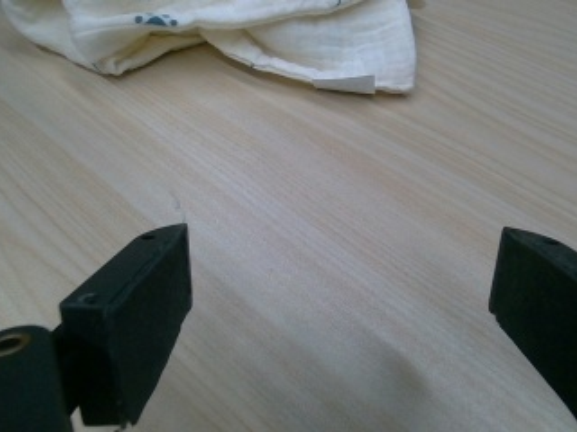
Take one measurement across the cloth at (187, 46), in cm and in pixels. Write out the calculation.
Actual span ~ 18.4 cm
Edges: (47, 46), (413, 46)
Span in pixels = 413 - 47 = 366 px
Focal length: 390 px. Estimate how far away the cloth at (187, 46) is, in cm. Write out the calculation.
Distance = focal length * actual span / span in pixels = 390 * 18.4 / 366 = 19.6 cm
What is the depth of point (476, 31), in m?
0.237
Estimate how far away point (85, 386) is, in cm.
6.1
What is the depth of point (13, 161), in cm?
15.6
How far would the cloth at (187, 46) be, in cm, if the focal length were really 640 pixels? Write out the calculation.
Distance = focal length * actual span / span in pixels = 640 * 18.4 / 366 = 32.2 cm
